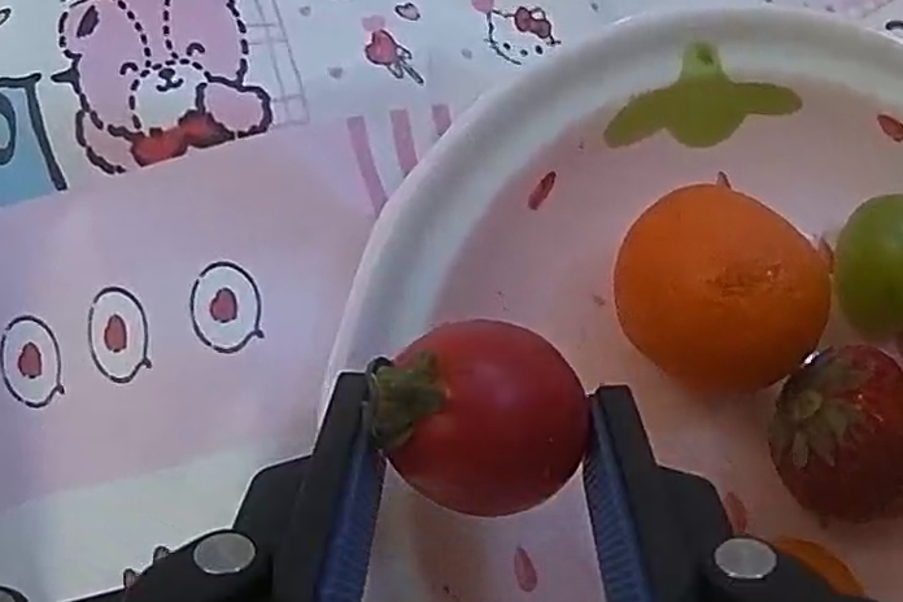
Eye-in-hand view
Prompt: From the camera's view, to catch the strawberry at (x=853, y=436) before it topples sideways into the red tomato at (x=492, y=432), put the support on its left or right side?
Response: left

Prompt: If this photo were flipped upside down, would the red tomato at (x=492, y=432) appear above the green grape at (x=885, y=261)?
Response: yes

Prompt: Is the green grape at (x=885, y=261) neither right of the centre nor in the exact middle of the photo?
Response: no

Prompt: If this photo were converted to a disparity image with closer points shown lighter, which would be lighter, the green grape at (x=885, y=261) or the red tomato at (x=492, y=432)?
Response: the red tomato

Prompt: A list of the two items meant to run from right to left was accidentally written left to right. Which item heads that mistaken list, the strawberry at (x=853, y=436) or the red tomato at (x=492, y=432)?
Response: the red tomato

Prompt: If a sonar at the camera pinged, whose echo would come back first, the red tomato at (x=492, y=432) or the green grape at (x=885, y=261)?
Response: the red tomato

